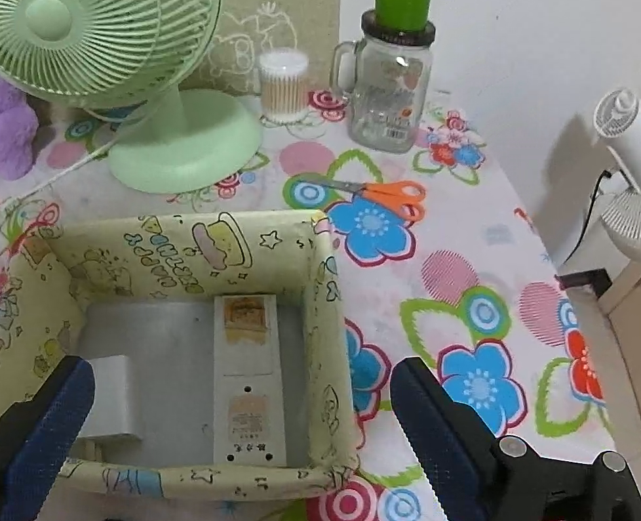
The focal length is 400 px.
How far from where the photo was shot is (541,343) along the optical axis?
306 millimetres

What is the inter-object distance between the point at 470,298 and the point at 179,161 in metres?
0.304

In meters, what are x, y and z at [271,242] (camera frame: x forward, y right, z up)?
(0.249, -0.031, 0.011)

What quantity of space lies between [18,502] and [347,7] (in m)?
0.522

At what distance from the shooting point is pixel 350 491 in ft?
0.770

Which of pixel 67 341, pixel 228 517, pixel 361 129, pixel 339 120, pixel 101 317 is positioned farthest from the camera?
pixel 339 120

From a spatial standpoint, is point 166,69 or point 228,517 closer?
point 228,517

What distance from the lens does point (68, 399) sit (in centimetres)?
8.3

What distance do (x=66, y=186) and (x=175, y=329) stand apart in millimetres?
238

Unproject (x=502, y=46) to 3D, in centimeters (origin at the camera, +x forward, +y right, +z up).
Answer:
(49.1, 28.2, 30.2)

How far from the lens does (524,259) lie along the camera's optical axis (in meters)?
0.357

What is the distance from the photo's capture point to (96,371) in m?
0.230

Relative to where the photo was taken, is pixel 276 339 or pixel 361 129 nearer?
pixel 276 339

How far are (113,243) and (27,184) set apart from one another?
0.881 feet

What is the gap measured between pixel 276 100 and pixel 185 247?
0.833 feet

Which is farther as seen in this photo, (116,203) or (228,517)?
(116,203)

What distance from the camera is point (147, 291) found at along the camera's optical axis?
272 millimetres

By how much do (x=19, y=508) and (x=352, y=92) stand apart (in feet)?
1.394

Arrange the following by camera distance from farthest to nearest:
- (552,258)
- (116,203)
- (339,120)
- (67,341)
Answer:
(552,258) > (339,120) > (116,203) > (67,341)

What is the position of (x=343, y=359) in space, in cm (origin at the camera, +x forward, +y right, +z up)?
(18.8, 1.2, -4.7)

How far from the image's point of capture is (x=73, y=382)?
8.8cm

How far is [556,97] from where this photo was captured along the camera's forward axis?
0.572 metres

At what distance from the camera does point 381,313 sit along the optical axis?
31.4 cm
